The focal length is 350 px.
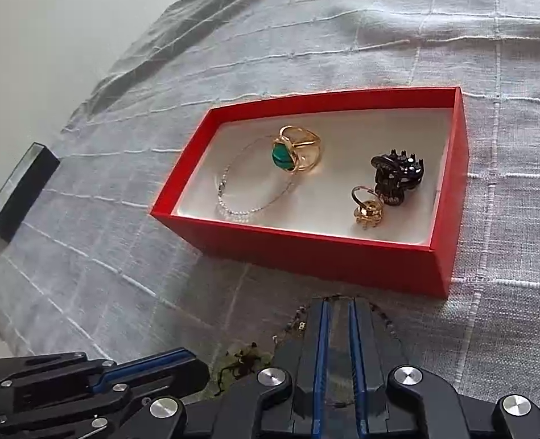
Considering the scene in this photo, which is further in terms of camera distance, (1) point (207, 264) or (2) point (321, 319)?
(1) point (207, 264)

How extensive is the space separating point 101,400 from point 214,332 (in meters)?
0.104

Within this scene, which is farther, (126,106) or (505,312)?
(126,106)

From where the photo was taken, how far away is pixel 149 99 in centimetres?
49.0

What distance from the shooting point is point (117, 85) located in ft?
1.930

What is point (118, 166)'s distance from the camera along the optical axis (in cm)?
41.9

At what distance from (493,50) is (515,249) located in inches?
6.96

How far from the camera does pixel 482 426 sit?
0.183 feet

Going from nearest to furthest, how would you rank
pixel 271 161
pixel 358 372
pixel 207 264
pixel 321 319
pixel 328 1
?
pixel 358 372
pixel 321 319
pixel 271 161
pixel 207 264
pixel 328 1

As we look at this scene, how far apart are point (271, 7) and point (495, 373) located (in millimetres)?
535

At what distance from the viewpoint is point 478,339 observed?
138mm

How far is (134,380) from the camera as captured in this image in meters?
0.146

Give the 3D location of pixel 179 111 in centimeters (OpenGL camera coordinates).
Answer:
(-11.5, 13.0, -41.0)

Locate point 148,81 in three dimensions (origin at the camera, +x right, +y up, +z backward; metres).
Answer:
(-0.216, 0.231, -0.546)

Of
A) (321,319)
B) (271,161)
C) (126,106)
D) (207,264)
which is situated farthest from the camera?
(126,106)

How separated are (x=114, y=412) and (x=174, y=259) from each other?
0.526ft

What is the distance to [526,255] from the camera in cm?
14.2

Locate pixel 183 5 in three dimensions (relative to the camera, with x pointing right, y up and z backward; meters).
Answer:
(-0.248, 0.540, -0.767)

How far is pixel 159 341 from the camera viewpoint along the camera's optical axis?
242 millimetres

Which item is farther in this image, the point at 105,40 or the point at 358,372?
the point at 105,40

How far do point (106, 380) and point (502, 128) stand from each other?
0.272 meters

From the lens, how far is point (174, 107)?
1.394 feet

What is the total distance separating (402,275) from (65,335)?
0.338m
